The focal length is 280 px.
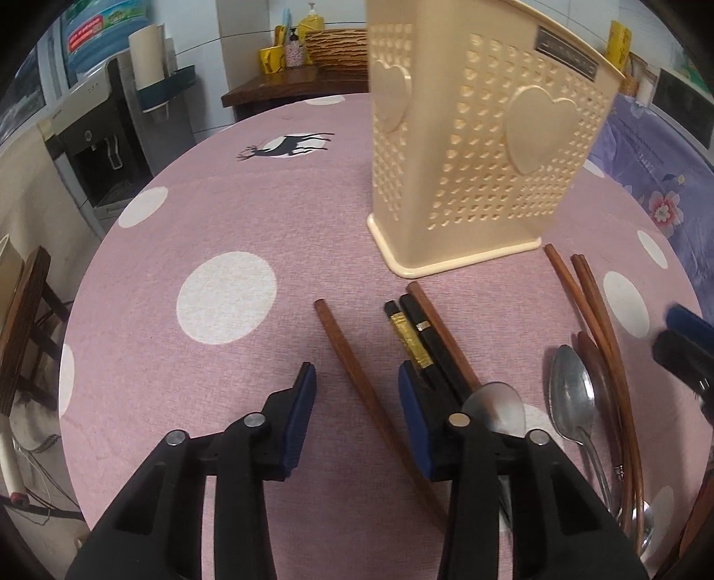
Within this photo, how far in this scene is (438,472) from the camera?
0.061 meters

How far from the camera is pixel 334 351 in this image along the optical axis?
0.136 m

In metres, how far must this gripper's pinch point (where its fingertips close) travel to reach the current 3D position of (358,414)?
0.022

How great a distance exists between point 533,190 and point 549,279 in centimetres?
7.2

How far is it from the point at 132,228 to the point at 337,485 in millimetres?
285

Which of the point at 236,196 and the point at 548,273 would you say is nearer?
the point at 548,273

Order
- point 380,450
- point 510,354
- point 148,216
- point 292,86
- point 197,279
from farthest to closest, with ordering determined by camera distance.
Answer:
point 292,86 → point 148,216 → point 197,279 → point 510,354 → point 380,450

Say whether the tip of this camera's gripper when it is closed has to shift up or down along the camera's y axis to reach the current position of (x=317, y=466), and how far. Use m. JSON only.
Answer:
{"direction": "down", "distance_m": 0.039}

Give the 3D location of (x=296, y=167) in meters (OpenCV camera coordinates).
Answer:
(-0.059, -0.128, 0.237)

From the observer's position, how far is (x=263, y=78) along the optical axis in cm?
60.8

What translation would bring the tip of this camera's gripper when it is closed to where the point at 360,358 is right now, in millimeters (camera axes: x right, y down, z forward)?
(1, -6, 4)

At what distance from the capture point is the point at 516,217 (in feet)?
0.473

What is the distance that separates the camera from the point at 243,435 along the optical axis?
0.220 ft

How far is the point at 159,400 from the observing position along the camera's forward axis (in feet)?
0.380

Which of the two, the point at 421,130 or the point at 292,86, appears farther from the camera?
the point at 292,86

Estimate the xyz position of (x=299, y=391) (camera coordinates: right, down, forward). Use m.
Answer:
(-0.021, 0.033, 0.092)

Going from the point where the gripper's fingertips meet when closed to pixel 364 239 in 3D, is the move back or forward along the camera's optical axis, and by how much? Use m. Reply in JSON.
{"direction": "forward", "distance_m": 0.050}

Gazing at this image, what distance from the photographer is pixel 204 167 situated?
254 mm

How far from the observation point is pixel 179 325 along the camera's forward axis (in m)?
0.143

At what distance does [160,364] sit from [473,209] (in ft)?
0.649

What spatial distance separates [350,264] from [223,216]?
0.391ft

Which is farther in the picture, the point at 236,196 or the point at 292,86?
the point at 292,86

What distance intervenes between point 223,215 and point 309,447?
0.185 metres

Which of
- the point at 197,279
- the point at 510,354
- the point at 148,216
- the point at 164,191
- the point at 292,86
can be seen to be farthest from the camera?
the point at 292,86

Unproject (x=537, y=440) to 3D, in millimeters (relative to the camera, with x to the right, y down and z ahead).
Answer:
(53, 42, 60)

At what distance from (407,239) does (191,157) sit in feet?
1.045

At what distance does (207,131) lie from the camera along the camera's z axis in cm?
65.5
